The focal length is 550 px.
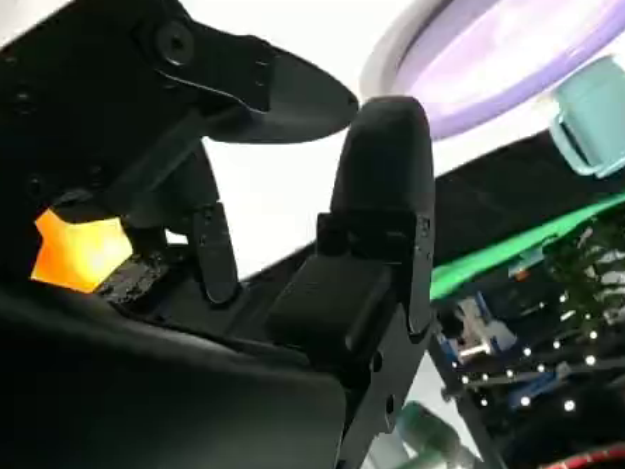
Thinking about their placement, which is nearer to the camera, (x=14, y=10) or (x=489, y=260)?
(x=14, y=10)

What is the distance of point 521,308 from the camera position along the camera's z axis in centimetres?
411.2

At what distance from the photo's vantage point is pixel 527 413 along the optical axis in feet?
14.764

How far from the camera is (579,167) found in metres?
0.501

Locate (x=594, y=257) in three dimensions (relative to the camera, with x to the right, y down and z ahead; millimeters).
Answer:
(2083, 172, 3911)

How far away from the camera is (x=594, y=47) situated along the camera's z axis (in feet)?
1.229

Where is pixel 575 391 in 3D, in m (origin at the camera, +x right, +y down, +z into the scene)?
(2.163, 1.295, 4.355)

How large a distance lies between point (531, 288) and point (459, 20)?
166.40 inches

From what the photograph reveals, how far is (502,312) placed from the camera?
4.124m

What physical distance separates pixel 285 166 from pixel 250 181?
26 millimetres

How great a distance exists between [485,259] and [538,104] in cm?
51.9

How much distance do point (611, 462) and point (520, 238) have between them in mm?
4062

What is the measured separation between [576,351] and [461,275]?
12.699 feet

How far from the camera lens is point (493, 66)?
372 millimetres

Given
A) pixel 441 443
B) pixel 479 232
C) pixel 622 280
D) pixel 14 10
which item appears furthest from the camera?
pixel 622 280

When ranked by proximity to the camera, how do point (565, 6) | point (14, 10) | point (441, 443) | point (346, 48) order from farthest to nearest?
point (441, 443)
point (565, 6)
point (346, 48)
point (14, 10)

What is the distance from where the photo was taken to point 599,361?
4.233 metres

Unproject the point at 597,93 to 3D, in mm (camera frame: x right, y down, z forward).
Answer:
(266, -132, 496)

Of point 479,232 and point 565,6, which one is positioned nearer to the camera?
point 565,6

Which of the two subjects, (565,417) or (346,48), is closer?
(346,48)

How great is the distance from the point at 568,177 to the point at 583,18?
2.356ft

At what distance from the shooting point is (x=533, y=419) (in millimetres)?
4473

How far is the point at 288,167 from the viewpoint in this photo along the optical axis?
0.378 m
